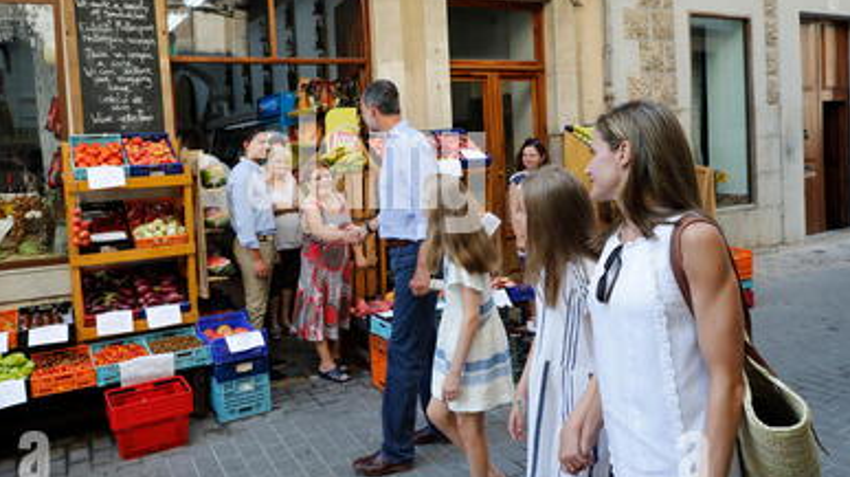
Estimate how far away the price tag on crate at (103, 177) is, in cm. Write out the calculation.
Edges: (86, 179), (126, 176)
True size ≈ 29.0 cm
Size in the image = √((126 − 86)² + (179 − 176)²) = 40 px
Focal length ≈ 660 px
Depth = focal length × true size ÷ size in the image = 660 × 29.0 ÷ 40 = 478.5 cm
